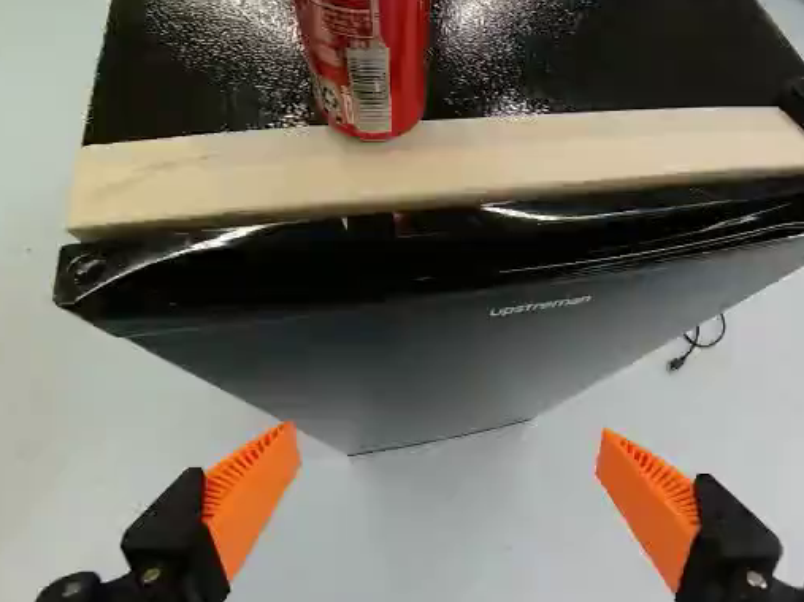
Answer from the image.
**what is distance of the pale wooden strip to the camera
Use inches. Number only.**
8.4

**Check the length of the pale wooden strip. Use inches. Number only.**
16.8

